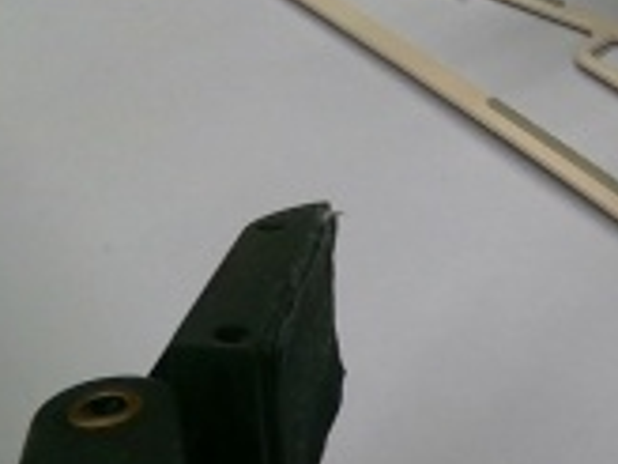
Input: What distance separates pixel 582,326 from the camera? (Unit: inches) Number only.
Output: 9.7
Input: Can you estimate how far pixel 265,107 is from pixel 593,1? (Unit: inches) Number only.
Output: 6.2
Input: Say the depth of pixel 597,115. (Unit: inches) Number only.
Output: 12.2
Input: From where this photo was taken, how far away is pixel 593,1? (Unit: inches) Number only.
Output: 14.1
